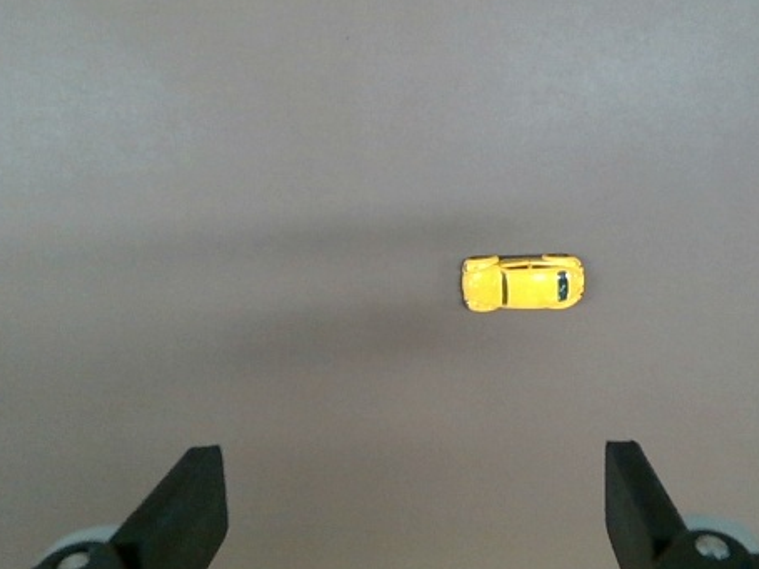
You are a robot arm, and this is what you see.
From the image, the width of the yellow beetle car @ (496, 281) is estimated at 4 cm.
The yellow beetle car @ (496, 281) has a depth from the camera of 56 cm.
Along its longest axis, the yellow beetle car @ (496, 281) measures 11 cm.
